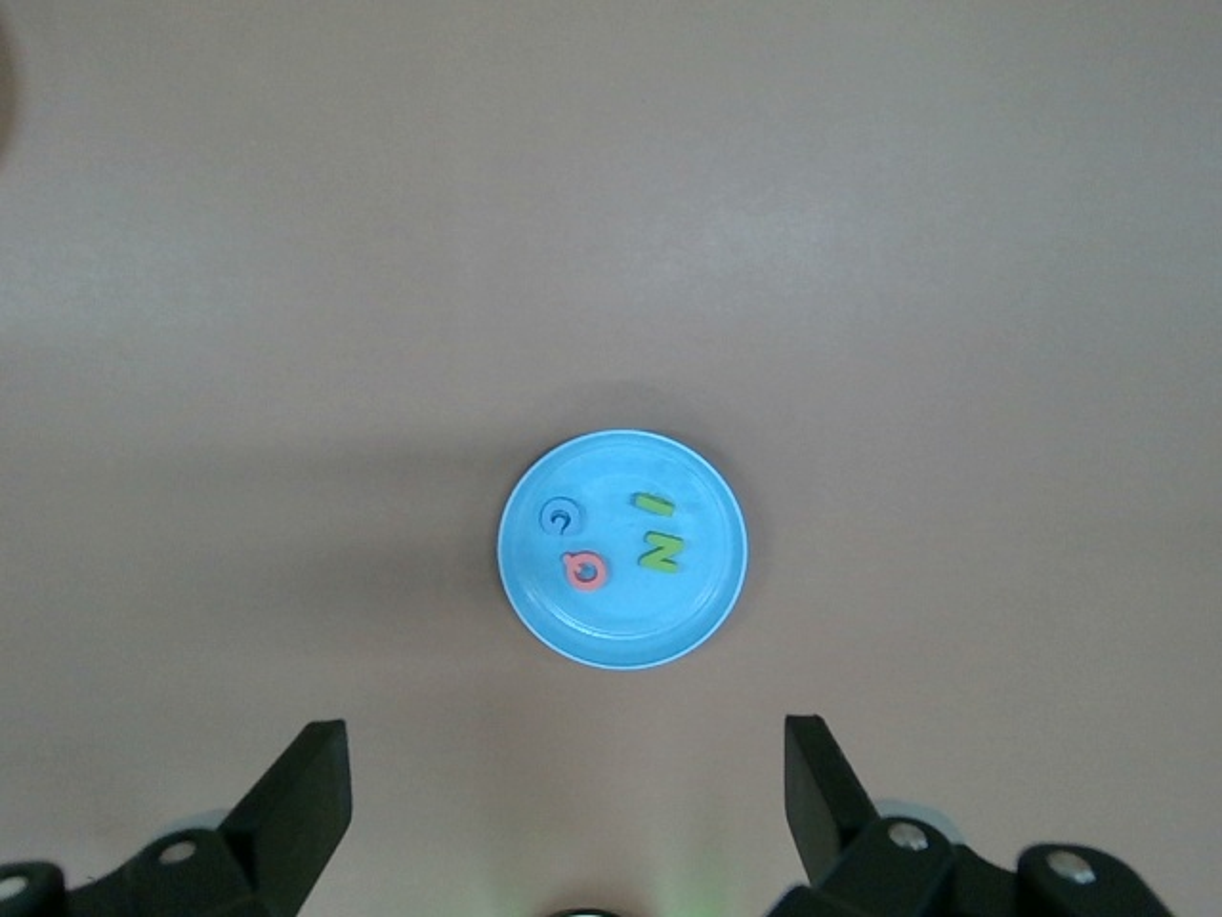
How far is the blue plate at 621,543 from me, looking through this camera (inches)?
23.9 inches

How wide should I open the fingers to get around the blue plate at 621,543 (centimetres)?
19.7 centimetres

